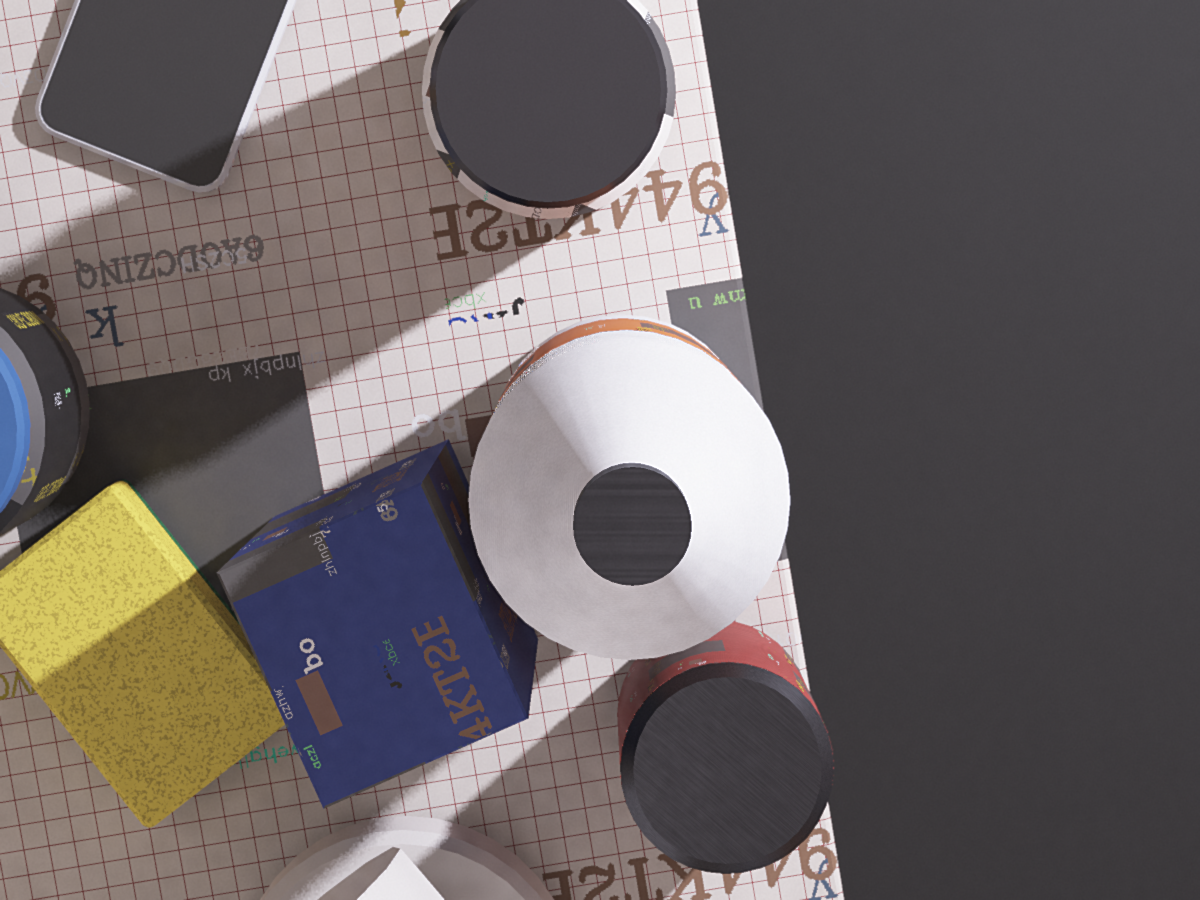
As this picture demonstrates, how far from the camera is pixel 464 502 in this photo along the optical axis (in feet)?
3.684

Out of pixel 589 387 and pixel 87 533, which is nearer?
pixel 589 387

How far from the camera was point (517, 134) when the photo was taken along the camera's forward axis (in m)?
1.043

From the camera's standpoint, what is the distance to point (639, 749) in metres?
1.065

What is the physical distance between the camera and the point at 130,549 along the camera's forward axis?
115.2 cm

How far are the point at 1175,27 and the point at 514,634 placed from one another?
3.417 ft

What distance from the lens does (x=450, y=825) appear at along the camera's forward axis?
1.180 m

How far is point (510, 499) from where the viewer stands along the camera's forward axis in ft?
3.041

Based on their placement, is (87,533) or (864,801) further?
(864,801)

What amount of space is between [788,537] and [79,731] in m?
0.925

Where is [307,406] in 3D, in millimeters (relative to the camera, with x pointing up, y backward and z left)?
(15, -1180, 100)

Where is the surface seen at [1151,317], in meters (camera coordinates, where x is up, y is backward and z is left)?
(0.078, -2.027, -0.323)

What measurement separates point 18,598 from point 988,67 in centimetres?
99.8

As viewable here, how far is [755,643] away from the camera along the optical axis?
113.1 cm

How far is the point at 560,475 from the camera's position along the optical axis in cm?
90.5

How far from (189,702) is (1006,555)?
0.958 m

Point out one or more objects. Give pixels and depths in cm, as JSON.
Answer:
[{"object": "box", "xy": [381, 626], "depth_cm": 99.7}, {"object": "bottle", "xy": [627, 490], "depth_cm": 87.0}]

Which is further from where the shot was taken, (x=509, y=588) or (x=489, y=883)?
(x=489, y=883)
